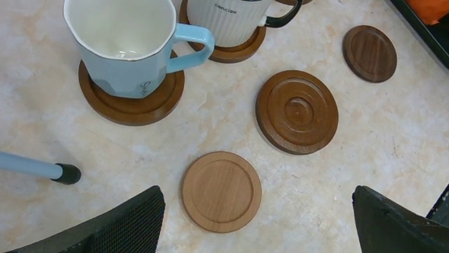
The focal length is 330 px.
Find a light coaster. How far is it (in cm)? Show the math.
Location: (221, 191)
Edge pixels: (180, 192), (261, 192)
Apparent span = 261 − 180 = 81 px
True span ≈ 9.0 cm
Distance from the camera = focal length × true span / apparent span = 330 × 9.0 / 81 = 36.7 cm
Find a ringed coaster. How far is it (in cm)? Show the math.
Location: (297, 112)
Edge pixels: (297, 70), (297, 154)
Apparent span = 154 − 70 = 84 px
True span ≈ 11.0 cm
Distance from the camera = focal length × true span / apparent span = 330 × 11.0 / 84 = 43.2 cm
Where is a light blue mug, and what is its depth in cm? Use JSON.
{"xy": [124, 31], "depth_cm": 32.8}
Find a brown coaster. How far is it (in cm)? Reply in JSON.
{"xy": [132, 107], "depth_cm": 35.1}
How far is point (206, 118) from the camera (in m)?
0.384
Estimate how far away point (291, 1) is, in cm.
45.0
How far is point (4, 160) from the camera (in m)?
0.238
